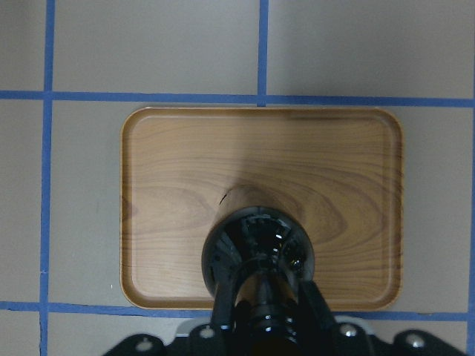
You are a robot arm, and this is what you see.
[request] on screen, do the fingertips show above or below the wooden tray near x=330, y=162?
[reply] below
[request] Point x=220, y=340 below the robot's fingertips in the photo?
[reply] yes
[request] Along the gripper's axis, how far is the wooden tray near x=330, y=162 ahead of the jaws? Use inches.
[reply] 9.0
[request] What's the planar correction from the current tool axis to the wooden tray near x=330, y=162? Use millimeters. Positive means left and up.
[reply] (-89, 52)
